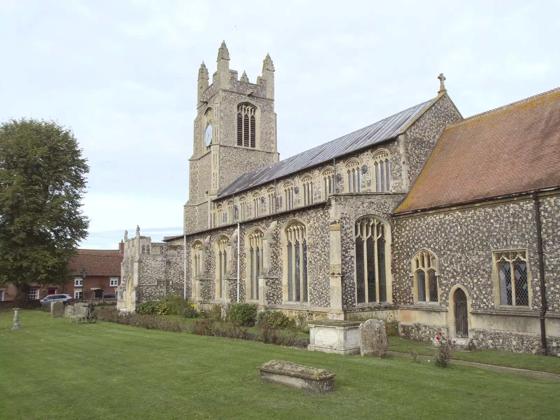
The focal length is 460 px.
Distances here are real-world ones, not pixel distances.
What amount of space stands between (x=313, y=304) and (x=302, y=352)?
688cm

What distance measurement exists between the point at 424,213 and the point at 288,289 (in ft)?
26.3

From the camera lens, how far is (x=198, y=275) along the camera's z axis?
104 feet

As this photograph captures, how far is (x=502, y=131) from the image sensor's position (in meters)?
19.1

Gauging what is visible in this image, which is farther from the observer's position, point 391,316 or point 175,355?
point 391,316

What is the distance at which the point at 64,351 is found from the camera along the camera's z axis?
14664 millimetres

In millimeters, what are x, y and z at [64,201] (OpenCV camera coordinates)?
(-16573, -648, 35374)

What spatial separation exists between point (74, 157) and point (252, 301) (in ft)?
68.5

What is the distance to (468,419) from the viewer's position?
24.7 feet

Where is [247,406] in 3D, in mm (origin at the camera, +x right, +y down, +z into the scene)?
(-576, 3482, 8172)

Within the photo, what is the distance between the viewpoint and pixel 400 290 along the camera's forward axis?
19.3m

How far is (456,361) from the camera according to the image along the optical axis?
13.4 m

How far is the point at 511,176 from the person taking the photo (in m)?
16.3

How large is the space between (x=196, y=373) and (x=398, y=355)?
6.62 meters

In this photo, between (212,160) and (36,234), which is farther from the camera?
(212,160)

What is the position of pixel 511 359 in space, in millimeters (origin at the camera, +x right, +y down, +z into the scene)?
(6749, 4376, 13446)

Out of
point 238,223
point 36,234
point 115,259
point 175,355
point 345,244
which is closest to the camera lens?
point 175,355

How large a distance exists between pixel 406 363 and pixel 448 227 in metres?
7.07

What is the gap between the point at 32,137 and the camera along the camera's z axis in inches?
1361

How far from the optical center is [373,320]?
43.4 ft

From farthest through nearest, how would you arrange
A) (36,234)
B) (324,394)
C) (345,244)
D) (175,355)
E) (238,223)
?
(36,234) → (238,223) → (345,244) → (175,355) → (324,394)

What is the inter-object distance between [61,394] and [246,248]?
18.3 m

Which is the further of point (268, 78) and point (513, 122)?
point (268, 78)
